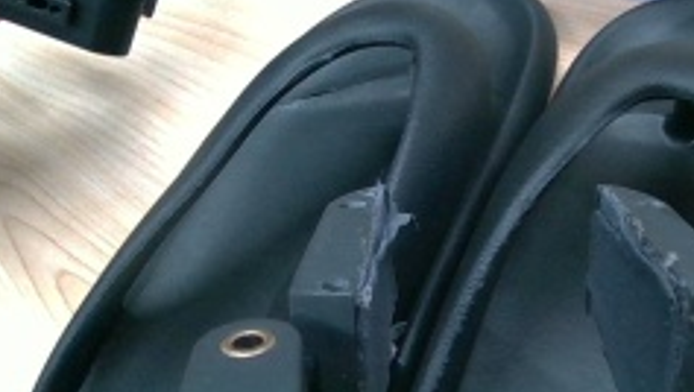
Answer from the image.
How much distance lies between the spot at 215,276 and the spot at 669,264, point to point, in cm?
about 12.6 cm
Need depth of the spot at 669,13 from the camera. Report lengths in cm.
about 19.3 cm
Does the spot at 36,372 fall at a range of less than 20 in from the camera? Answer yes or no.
yes
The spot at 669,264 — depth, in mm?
about 73 mm
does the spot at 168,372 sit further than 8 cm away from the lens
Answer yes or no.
yes
